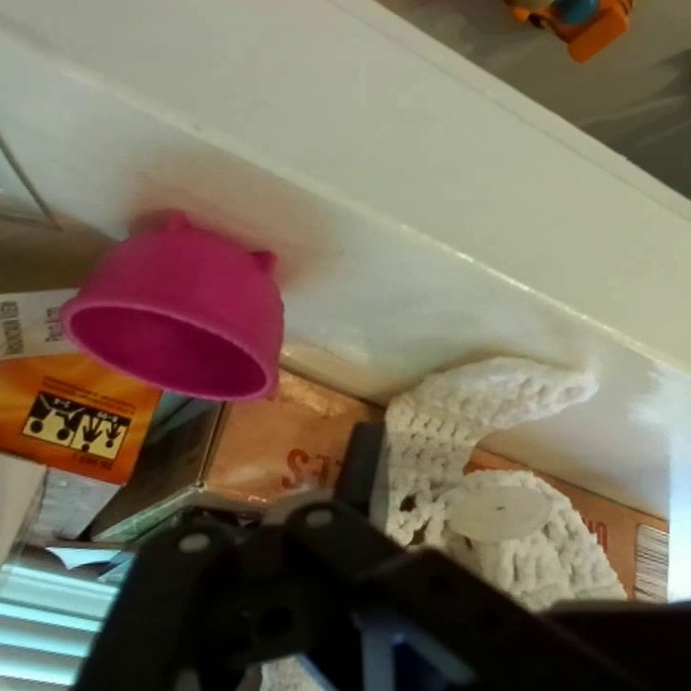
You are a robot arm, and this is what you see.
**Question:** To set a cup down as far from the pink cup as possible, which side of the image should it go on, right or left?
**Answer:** right

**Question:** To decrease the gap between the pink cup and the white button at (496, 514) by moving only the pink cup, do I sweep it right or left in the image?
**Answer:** right

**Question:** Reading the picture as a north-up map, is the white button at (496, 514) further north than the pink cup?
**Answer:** no

